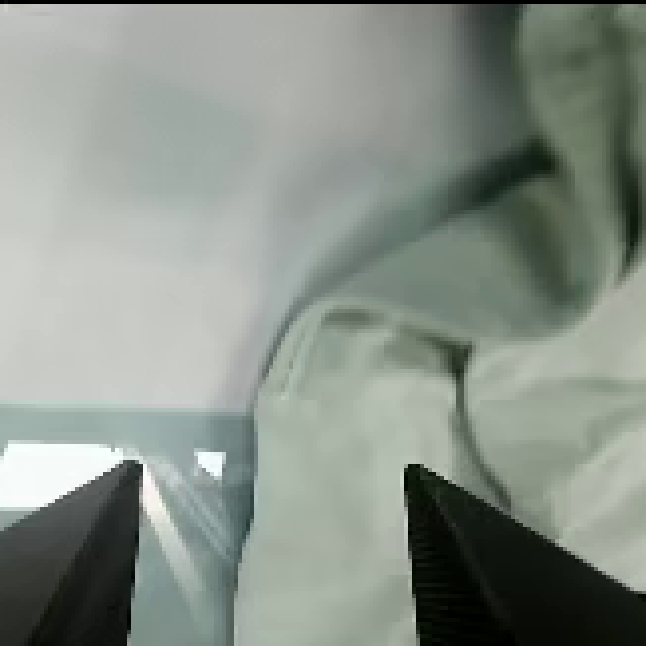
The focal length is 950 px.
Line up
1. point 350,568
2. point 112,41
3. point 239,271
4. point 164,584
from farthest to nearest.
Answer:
point 350,568, point 164,584, point 239,271, point 112,41

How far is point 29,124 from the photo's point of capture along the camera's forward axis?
179 mm

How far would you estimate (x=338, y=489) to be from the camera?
28.8cm

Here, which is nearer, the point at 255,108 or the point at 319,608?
the point at 255,108

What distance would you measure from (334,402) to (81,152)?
0.109 meters

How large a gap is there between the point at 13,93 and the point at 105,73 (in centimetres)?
1.8

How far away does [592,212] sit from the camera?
0.285 meters

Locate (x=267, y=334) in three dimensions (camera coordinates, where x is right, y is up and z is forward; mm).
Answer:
(-14, -3, 240)

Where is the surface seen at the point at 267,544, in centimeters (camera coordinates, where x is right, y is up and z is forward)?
(-1.6, -6.6, 28.1)

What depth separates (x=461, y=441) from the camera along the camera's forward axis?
1.035 ft

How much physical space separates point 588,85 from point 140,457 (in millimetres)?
155

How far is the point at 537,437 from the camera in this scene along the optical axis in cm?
33.6

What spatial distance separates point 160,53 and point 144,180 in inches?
1.03

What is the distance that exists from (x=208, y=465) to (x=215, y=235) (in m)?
0.067

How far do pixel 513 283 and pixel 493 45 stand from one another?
0.244 feet

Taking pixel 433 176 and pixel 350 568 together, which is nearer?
pixel 433 176

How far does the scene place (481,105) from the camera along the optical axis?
24.4cm

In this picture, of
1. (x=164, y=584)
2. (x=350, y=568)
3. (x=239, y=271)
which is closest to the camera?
(x=239, y=271)

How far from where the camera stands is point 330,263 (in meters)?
0.241

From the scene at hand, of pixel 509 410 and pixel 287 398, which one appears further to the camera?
pixel 509 410

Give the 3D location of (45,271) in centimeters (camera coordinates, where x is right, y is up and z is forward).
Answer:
(-5.7, 1.1, 19.5)

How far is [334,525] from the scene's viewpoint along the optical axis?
29.6 centimetres

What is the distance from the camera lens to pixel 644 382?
355 mm
